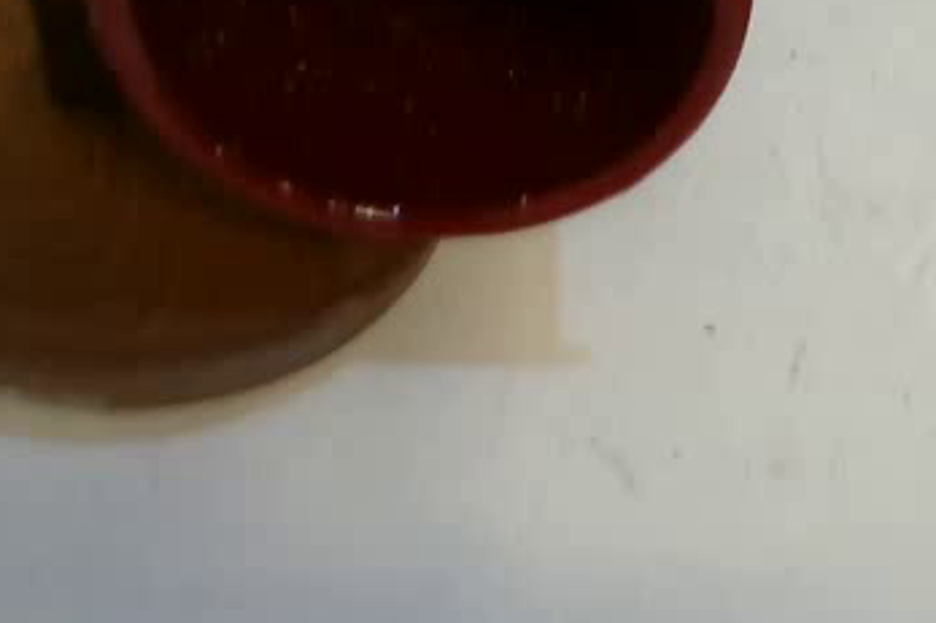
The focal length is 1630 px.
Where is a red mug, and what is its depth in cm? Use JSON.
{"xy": [378, 68], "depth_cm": 29.7}
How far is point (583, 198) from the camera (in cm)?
28.6
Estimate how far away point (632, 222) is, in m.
0.347
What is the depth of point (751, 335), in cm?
33.9
